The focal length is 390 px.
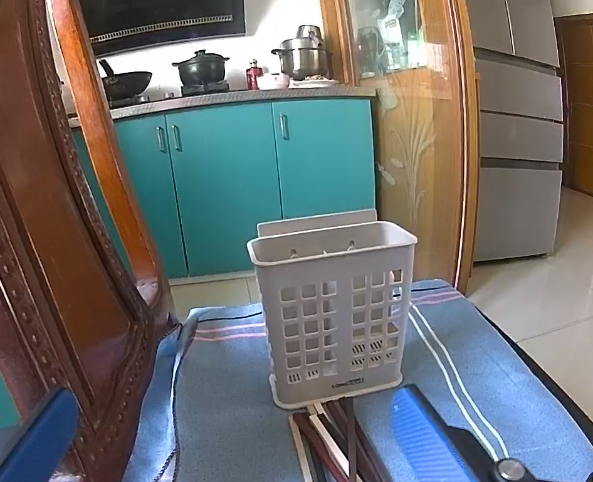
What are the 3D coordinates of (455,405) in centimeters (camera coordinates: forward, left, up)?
(33.8, -16.5, -15.7)

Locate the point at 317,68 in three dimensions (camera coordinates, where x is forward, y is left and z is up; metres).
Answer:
(1.831, -0.132, 0.877)

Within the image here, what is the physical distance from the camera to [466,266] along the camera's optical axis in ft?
4.422

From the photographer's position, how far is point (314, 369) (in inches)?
13.82

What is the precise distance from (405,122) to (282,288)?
1.268m

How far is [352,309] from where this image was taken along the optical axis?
1.109 feet

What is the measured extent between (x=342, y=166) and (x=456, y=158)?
0.630 meters

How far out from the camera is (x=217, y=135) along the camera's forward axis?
1.489 metres

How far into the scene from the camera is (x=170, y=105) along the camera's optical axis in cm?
141.3

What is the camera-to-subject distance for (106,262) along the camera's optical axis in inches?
11.94

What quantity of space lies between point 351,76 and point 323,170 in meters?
0.604

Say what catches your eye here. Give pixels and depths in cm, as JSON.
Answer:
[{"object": "fridge", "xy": [512, 128], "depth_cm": 156.3}, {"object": "blue striped cloth", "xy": [222, 472], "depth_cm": 27.2}, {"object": "grey perforated utensil holder", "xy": [333, 309], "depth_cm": 33.5}]

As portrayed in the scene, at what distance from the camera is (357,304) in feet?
1.109

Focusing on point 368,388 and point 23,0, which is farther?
point 368,388

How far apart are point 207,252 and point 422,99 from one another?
1.072m

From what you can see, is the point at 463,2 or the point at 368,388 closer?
the point at 368,388

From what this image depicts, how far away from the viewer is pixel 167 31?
66.28 inches

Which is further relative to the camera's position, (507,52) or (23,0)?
(507,52)
